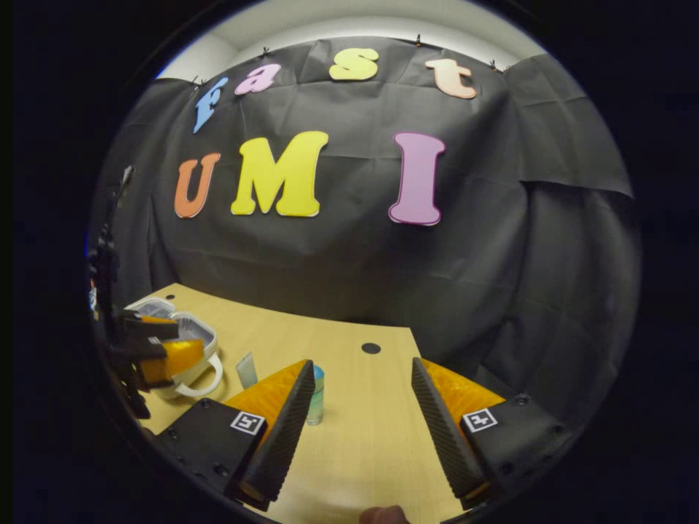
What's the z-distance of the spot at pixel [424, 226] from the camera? 27.8 in
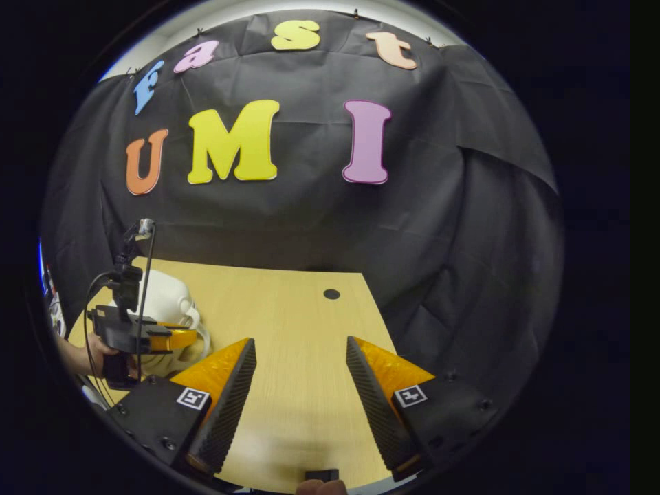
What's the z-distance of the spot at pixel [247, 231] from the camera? 30.2 in
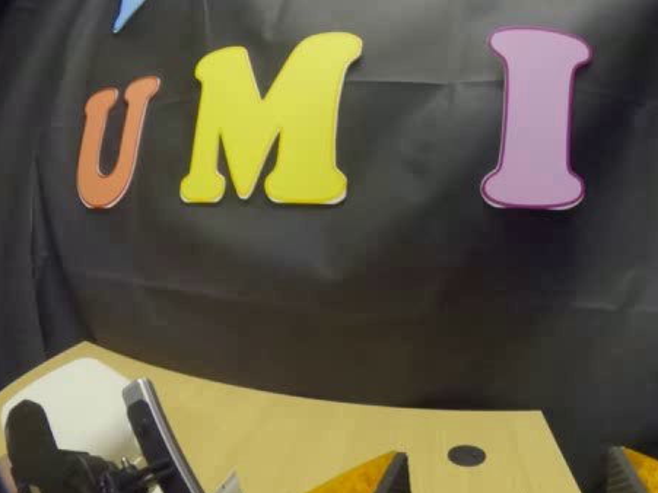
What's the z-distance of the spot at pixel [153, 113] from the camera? 33.1 in
